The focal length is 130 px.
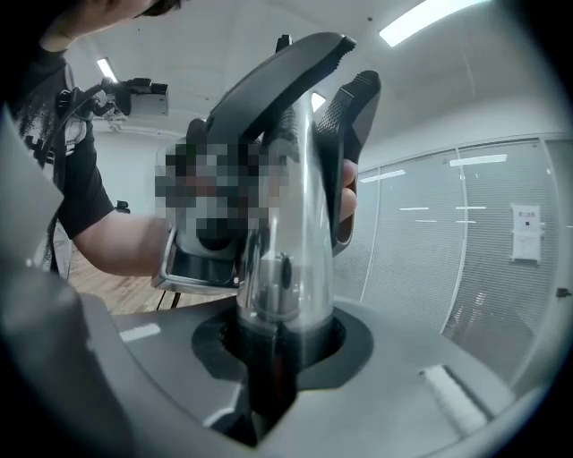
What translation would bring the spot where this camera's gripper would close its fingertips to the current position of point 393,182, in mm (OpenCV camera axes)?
(1364, -589, 1318)

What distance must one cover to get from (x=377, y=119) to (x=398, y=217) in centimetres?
163.7

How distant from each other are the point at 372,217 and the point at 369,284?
2.889ft

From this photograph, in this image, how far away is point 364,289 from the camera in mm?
1559

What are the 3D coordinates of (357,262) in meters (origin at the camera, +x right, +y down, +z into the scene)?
(0.991, 0.529, 1.737)

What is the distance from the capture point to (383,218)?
1508 millimetres

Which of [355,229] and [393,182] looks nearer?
[393,182]

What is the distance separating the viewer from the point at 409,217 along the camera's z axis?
1.218m

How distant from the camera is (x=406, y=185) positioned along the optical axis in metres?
1.276

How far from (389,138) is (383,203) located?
0.977m

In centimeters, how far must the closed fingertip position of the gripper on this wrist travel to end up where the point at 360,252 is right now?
195.4

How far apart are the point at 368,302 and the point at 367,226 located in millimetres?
1019

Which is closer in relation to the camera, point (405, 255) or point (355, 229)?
point (405, 255)

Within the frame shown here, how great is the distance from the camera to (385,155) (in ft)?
4.983

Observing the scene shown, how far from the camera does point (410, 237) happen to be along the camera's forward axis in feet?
3.881

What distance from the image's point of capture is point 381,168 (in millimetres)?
1574

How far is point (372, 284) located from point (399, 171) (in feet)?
4.838

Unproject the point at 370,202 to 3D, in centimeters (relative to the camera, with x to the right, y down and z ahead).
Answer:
(116.0, -31.1, 170.2)

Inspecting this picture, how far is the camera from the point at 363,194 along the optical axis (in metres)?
1.810

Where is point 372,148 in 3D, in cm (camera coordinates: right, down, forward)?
(130.2, -116.6, 171.4)

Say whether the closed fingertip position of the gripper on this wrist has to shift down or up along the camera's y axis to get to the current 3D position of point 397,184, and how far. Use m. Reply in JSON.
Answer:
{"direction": "up", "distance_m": 0.553}

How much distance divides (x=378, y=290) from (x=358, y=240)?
2.372ft

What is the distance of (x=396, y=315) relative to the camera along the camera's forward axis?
1.115m
